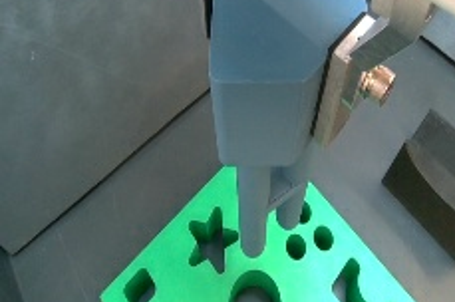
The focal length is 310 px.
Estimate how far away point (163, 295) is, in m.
0.311
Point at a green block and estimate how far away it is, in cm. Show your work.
Pixel: (324, 285)
Edge pixels: (120, 275), (390, 275)
Span in pixels = 390 - 120 = 270 px
Actual span ≈ 28.0 cm
Distance = focal length · actual span / span in pixels = 310 · 28.0 / 270 = 32.1 cm
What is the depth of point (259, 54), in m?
0.124
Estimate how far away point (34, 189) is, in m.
0.361
